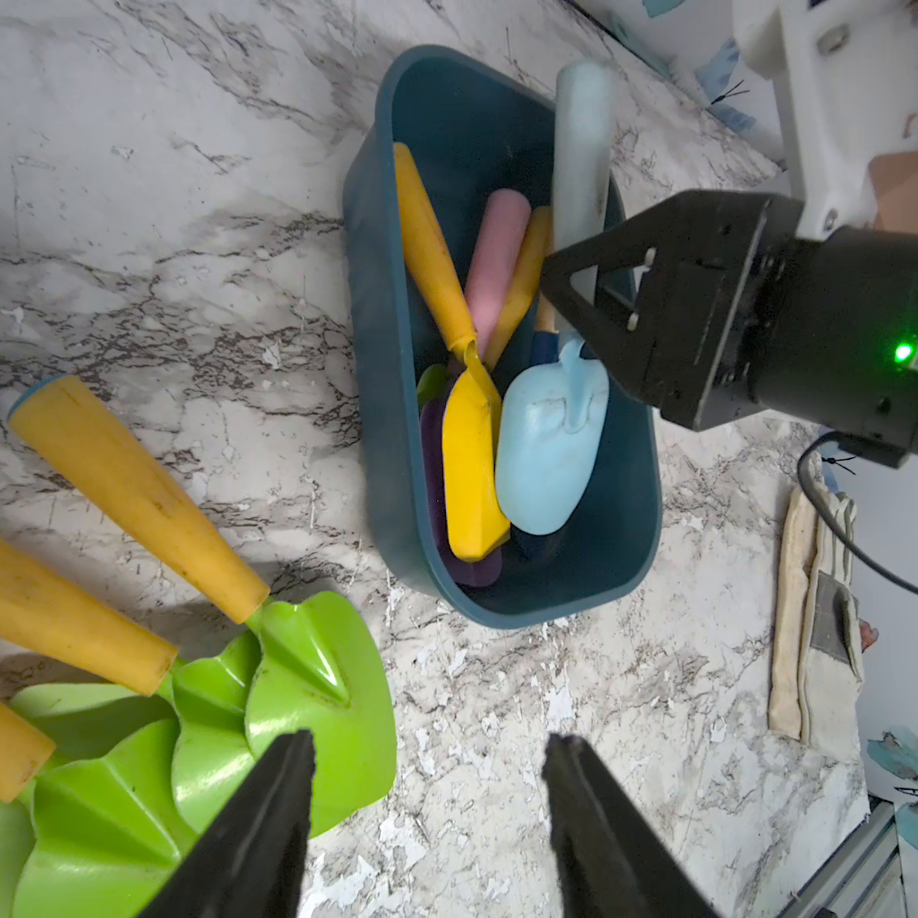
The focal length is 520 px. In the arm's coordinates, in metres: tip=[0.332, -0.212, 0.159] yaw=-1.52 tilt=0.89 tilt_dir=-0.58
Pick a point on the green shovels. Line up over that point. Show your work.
Green shovels: pixel (323, 675)
Where the gripper would land: (236, 673)
Offset right in the image ≈ 0.034 m
Offset up in the image ≈ -0.004 m
Image right, in the arm's axes = (cos(yaw), sin(yaw)) = (cos(-1.52), sin(-1.52)) = (0.051, -0.999)
Image up, in the arm's axes = (-sin(yaw), cos(yaw)) = (0.999, 0.051)
Move = offset right * image right + offset up * image up = 0.034 * (0.051, -0.999) + (-0.004) * (0.999, 0.051) = (-0.002, -0.034) m
Target = tip + move = (0.332, -0.212) + (-0.002, -0.034) = (0.330, -0.246) m
Distance to move = sqrt((-0.002)^2 + (-0.034)^2) = 0.034 m
Lined up already (within 0.02 m)? 0.034 >= 0.02, so no
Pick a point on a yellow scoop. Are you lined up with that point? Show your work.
Yellow scoop: pixel (469, 462)
Where the gripper would land: (236, 673)
Offset right in the image ≈ 0.097 m
Offset up in the image ≈ 0.083 m
Image right, in the arm's axes = (cos(yaw), sin(yaw)) = (cos(-1.52), sin(-1.52)) = (0.051, -0.999)
Image up, in the arm's axes = (-sin(yaw), cos(yaw)) = (0.999, 0.051)
Move = offset right * image right + offset up * image up = 0.097 * (0.051, -0.999) + 0.083 * (0.999, 0.051) = (0.088, -0.093) m
Target = tip + move = (0.332, -0.212) + (0.088, -0.093) = (0.420, -0.305) m
Distance to move = sqrt(0.088^2 + (-0.093)^2) = 0.128 m
Lined up (within 0.02 m)? 0.128 >= 0.02, so no
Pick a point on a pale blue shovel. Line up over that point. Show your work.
Pale blue shovel: pixel (549, 454)
Where the gripper would land: (236, 673)
Offset right in the image ≈ 0.124 m
Offset up in the image ≈ 0.086 m
Image right, in the arm's axes = (cos(yaw), sin(yaw)) = (cos(-1.52), sin(-1.52)) = (0.051, -0.999)
Image up, in the arm's axes = (-sin(yaw), cos(yaw)) = (0.999, 0.051)
Move = offset right * image right + offset up * image up = 0.124 * (0.051, -0.999) + 0.086 * (0.999, 0.051) = (0.092, -0.119) m
Target = tip + move = (0.332, -0.212) + (0.092, -0.119) = (0.424, -0.331) m
Distance to move = sqrt(0.092^2 + (-0.119)^2) = 0.150 m
Lined up already (within 0.02 m)? 0.150 >= 0.02, so no
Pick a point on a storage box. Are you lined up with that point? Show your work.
Storage box: pixel (378, 398)
Where the gripper would land: (236, 673)
Offset right in the image ≈ 0.050 m
Offset up in the image ≈ 0.106 m
Image right, in the arm's axes = (cos(yaw), sin(yaw)) = (cos(-1.52), sin(-1.52)) = (0.051, -0.999)
Image up, in the arm's axes = (-sin(yaw), cos(yaw)) = (0.999, 0.051)
Move = offset right * image right + offset up * image up = 0.050 * (0.051, -0.999) + 0.106 * (0.999, 0.051) = (0.108, -0.045) m
Target = tip + move = (0.332, -0.212) + (0.108, -0.045) = (0.440, -0.257) m
Distance to move = sqrt(0.108^2 + (-0.045)^2) = 0.117 m
Lined up (within 0.02 m)? 0.117 >= 0.02, so no
